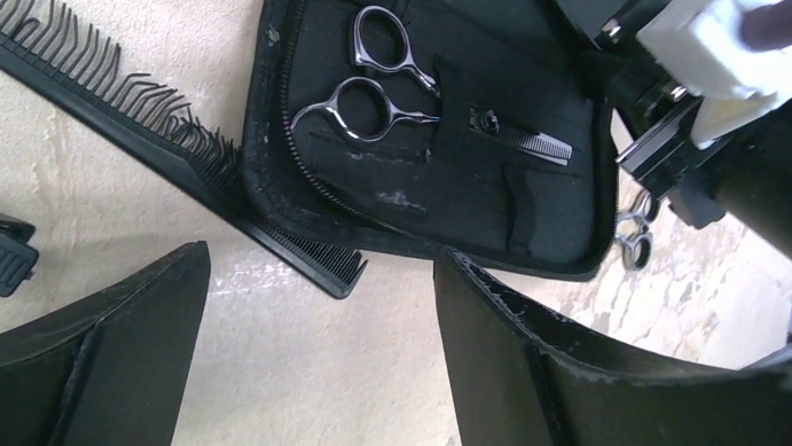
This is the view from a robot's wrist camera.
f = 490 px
Prompt: How far in front of the tool tip does the black comb near x=60, y=56 sit along the approach axis, ignoring sideways offset? Use m. A rough figure will do.
Response: Something like 0.04 m.

Prompt: Give the straight-line distance between the black case near x=424, y=190 and the tool tip. Use m. A rough figure will do.
Response: I'd put it at 0.07 m.

Prompt: What's the lateral misalignment of the black comb near x=60, y=56 relative to the jaws? Use m. A rough figure will do.
Response: Approximately 0.07 m left.

